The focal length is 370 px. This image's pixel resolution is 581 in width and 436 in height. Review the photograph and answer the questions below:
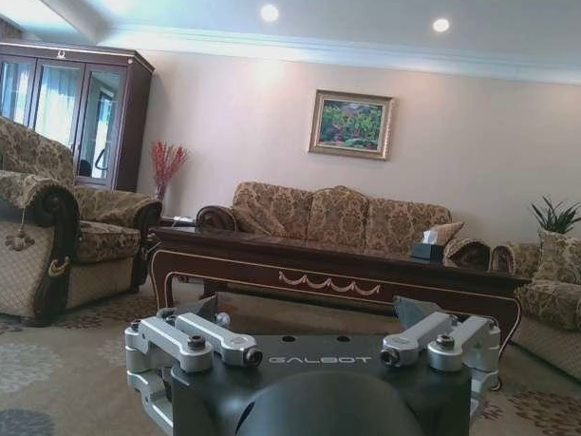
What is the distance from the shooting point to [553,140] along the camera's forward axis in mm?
3536

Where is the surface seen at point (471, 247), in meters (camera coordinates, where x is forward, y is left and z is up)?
(2.683, -1.310, -0.214)

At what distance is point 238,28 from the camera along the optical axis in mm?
3713

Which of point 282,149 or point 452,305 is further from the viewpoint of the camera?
point 282,149

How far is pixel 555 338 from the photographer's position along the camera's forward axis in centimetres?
189.7

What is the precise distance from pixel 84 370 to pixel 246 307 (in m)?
1.286

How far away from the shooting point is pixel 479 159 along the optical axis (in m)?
3.589

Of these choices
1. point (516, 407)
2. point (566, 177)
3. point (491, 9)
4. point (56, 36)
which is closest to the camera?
point (516, 407)

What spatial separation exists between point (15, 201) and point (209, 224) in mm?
1522

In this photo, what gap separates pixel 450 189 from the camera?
3605mm

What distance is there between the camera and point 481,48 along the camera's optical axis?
3.523 m

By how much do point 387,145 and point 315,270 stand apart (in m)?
2.380

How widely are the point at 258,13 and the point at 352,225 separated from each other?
84.18 inches

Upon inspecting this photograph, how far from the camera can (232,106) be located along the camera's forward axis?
3817 mm

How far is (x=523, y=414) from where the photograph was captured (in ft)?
4.526

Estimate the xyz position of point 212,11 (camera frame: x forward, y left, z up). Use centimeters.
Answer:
(348.4, 74.3, 195.4)

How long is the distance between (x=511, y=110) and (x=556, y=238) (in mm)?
1778

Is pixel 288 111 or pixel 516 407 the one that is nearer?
pixel 516 407

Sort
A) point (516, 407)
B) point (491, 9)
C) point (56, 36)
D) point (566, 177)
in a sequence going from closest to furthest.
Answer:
point (516, 407), point (491, 9), point (566, 177), point (56, 36)

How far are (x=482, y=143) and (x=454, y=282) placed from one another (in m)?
2.525

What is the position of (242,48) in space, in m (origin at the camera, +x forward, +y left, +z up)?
(3.821, 0.498, 1.751)

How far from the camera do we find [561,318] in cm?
180.6
